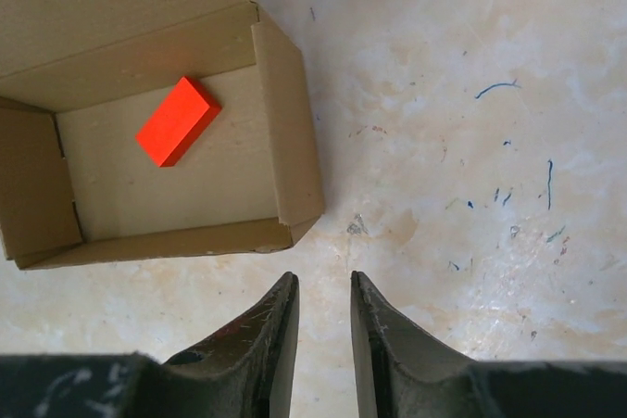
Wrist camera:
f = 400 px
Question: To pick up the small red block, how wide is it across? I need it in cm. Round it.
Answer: 3cm

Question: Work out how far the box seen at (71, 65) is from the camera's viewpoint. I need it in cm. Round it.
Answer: 21cm

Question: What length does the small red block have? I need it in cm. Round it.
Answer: 5cm

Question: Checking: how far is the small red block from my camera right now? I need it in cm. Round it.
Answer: 23cm

